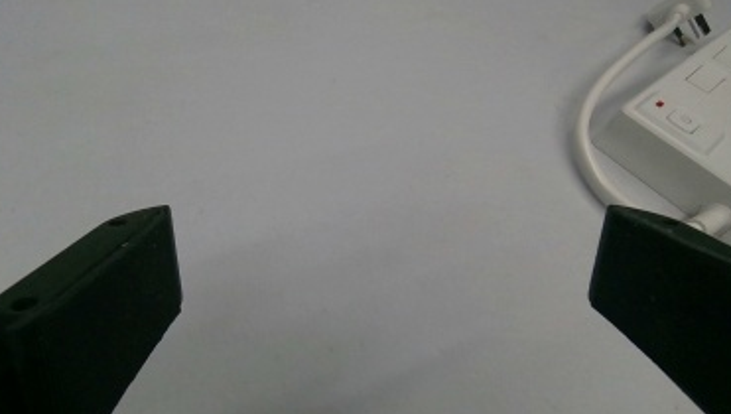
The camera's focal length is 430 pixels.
Depth reading at the point at (x=668, y=302)? Round it. Don't use digits.

eight centimetres

What's the camera depth reading for the point at (x=131, y=403)? Round it. Don't use digits.

twelve centimetres

Determine whether the point at (x=199, y=0) is located at a distance greater than 50 centimetres from the camera. Return a boolean.

false

